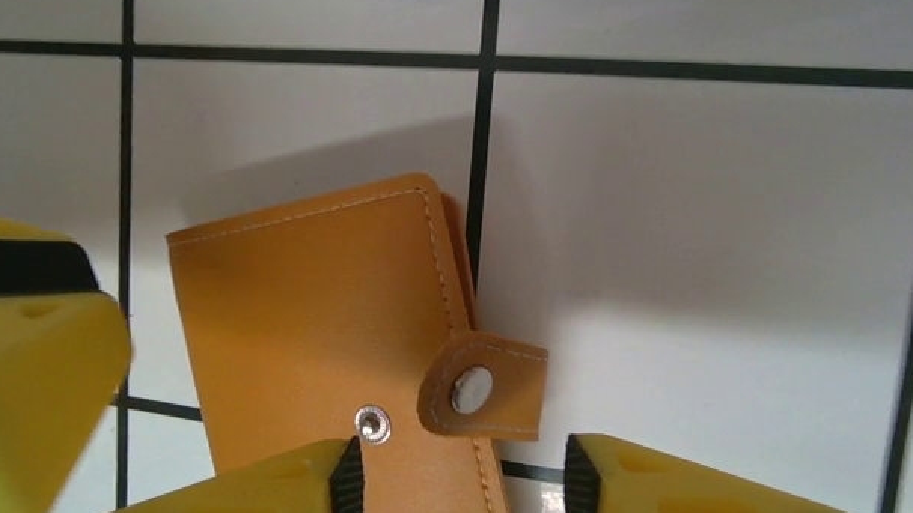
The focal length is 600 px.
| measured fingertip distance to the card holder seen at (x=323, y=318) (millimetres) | 54 |
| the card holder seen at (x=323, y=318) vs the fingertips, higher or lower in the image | higher |
